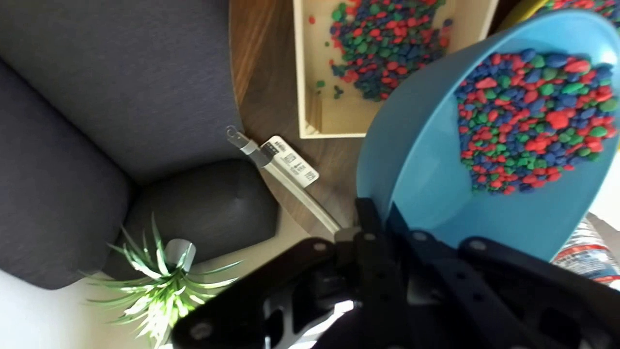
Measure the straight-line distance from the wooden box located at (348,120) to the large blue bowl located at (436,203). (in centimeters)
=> 11.7 cm.
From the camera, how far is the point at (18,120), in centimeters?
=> 117.4 cm.
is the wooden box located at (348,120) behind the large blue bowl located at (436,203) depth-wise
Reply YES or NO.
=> YES.
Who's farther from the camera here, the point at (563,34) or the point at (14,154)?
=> The point at (14,154).
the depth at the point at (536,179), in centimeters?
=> 22.3 cm.
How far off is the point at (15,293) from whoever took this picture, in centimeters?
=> 113.7 cm.
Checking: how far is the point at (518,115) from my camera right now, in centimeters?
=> 20.6 cm.
